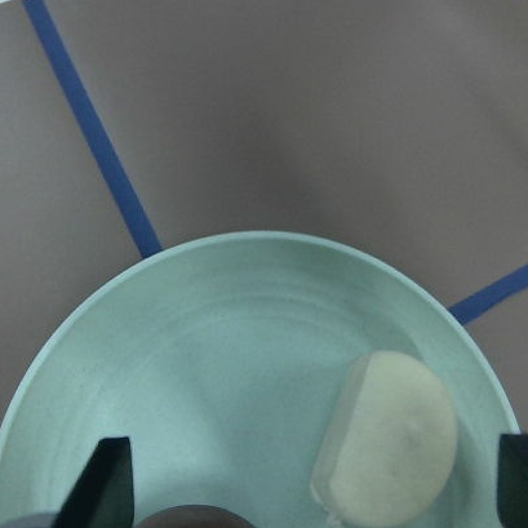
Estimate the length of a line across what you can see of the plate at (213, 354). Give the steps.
Real span ≈ 18.3 cm
Edge pixels: (21, 382), (502, 391)
Span in the image = √((502 − 21)² + (391 − 382)²) = 481 px
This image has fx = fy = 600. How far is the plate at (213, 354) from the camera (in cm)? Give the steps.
Distance = focal length × real span / span in the image = 600 × 18.3 / 481 = 22.8 cm
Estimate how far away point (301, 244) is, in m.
0.249
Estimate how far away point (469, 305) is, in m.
0.273
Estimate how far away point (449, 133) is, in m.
0.300
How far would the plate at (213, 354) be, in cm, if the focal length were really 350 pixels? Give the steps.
Distance = focal length × real span / span in the image = 350 × 18.3 / 481 = 13.3 cm
